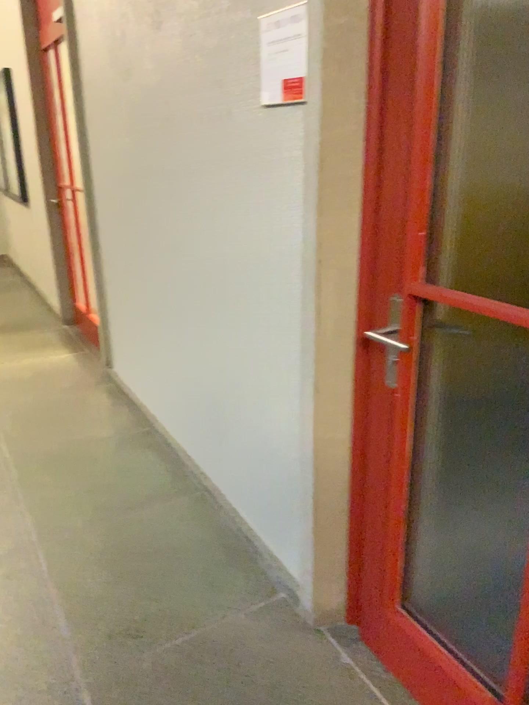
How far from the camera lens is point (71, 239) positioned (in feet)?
14.5

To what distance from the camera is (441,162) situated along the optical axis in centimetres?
121

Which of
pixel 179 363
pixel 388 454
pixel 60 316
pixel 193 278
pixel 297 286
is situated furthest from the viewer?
pixel 60 316

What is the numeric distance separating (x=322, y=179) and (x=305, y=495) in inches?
34.8

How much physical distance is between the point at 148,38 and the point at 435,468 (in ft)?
6.24

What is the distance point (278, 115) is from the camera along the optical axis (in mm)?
1528

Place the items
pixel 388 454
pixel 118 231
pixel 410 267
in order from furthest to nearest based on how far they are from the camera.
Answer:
pixel 118 231
pixel 388 454
pixel 410 267

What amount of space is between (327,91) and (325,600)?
4.69 feet

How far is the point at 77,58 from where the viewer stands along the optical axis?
10.6 ft

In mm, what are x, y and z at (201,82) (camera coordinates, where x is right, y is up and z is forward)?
(-203, 855, 1906)

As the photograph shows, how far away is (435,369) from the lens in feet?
4.89

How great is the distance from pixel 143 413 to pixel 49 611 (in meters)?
1.39

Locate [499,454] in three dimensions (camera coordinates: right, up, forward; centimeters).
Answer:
(85, -40, 211)

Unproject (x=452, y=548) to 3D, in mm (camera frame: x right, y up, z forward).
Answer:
(640, -690, 1985)

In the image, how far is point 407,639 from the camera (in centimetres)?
152

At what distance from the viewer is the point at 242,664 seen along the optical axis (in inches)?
65.8

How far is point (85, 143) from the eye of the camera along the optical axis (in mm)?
3342

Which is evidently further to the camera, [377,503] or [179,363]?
[179,363]

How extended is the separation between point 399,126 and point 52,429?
7.95ft

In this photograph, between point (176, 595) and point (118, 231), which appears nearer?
point (176, 595)

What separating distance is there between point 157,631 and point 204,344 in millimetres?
1009

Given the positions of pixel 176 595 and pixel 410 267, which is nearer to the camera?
pixel 410 267

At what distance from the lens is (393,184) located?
1.28m
